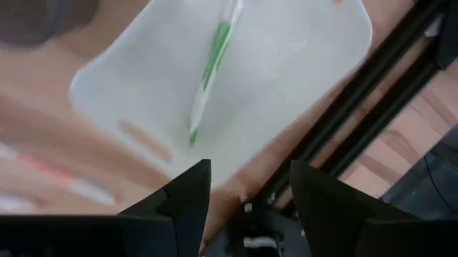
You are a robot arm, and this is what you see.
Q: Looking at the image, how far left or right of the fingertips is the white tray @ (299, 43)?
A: right 0.06m
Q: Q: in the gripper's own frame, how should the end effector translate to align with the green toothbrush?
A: left 0.02m, then up 0.06m
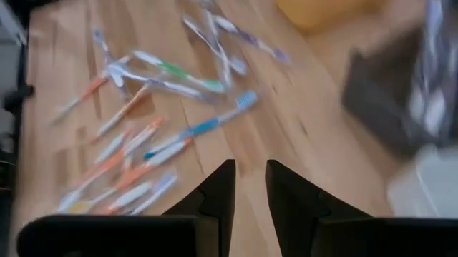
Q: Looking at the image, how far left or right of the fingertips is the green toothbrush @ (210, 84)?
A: left 0.04m
